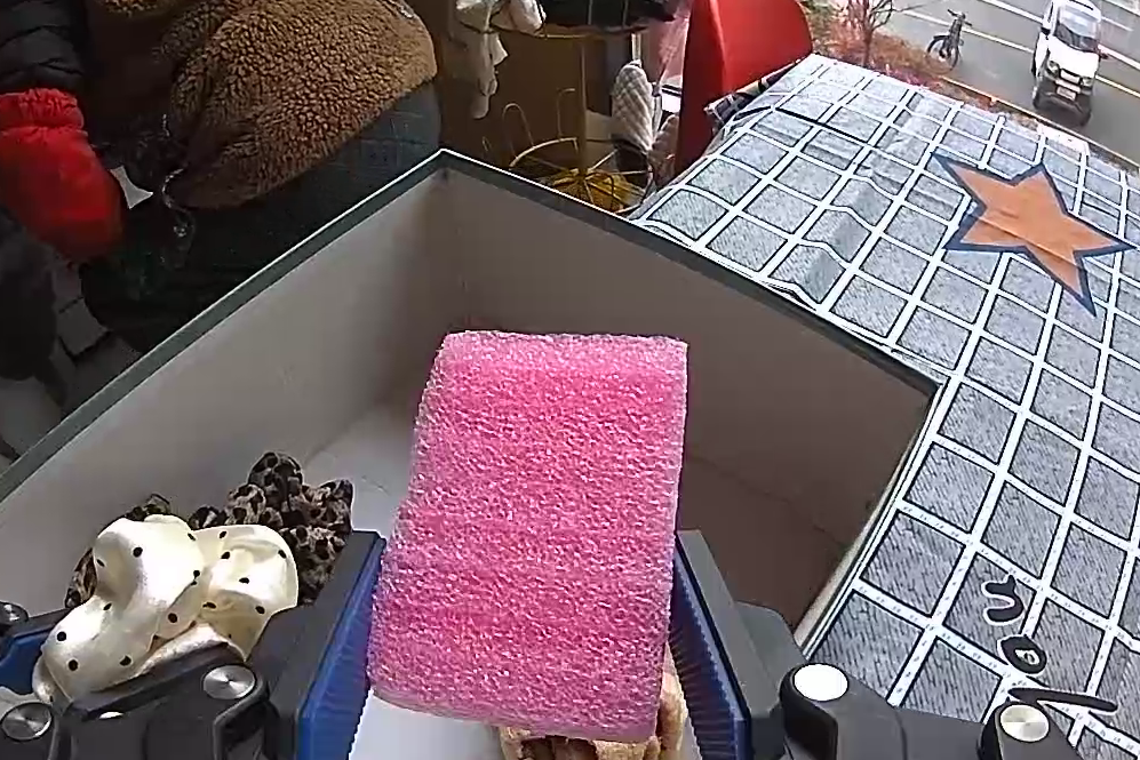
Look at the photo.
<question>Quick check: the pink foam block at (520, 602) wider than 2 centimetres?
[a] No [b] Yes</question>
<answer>[b]</answer>
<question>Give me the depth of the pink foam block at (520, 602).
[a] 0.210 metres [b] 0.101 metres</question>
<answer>[b]</answer>
